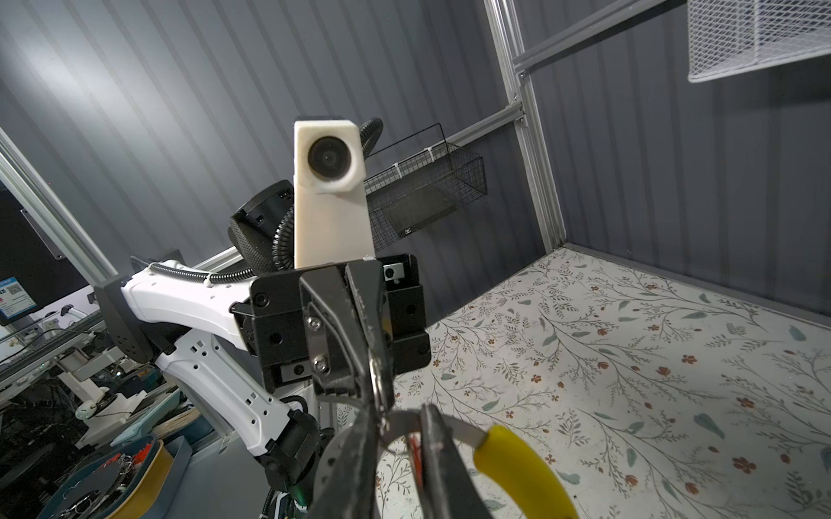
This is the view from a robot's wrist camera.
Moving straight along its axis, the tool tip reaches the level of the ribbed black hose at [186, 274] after 0.233 m.
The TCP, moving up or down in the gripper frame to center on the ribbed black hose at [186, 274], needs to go 0.086 m down.
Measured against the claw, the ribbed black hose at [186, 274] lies left.
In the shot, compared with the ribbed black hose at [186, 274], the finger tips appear lower.
